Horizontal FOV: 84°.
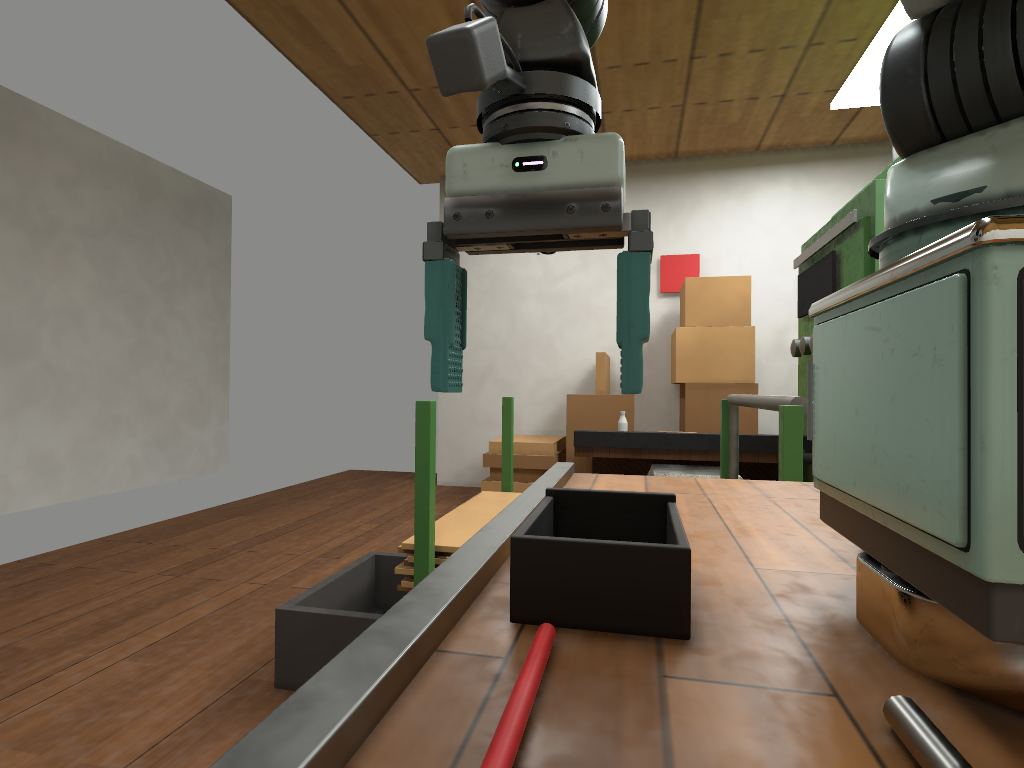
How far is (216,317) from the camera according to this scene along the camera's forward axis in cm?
648.2

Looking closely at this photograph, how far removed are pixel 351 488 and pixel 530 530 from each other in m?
5.476

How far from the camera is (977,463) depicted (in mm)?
253

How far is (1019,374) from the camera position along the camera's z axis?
24.5 centimetres

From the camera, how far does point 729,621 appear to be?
1.305 feet

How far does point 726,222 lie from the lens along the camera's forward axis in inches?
205.80

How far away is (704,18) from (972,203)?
12.253 ft

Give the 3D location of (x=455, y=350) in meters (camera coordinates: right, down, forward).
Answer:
(-0.033, -0.019, 0.329)

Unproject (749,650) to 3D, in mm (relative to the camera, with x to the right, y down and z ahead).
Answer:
(148, 166, 353)

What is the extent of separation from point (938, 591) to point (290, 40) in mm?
4325

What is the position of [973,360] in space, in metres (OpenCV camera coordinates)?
(0.209, -0.011, 0.257)

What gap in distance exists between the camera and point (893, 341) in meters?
0.329

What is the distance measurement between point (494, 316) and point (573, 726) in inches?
216.25

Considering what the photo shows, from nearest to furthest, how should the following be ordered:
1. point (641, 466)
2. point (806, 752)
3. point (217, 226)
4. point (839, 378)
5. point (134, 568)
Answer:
point (806, 752)
point (839, 378)
point (134, 568)
point (641, 466)
point (217, 226)

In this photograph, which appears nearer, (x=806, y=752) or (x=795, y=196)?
(x=806, y=752)

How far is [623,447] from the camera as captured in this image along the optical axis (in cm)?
359.1

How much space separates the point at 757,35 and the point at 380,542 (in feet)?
12.942

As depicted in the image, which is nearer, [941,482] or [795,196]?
[941,482]

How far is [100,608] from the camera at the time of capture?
251.1cm

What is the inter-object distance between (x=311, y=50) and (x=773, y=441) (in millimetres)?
3828

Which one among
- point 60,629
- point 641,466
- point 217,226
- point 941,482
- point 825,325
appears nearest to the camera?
point 941,482

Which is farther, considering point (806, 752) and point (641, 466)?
point (641, 466)

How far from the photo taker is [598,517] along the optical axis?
52.9 cm
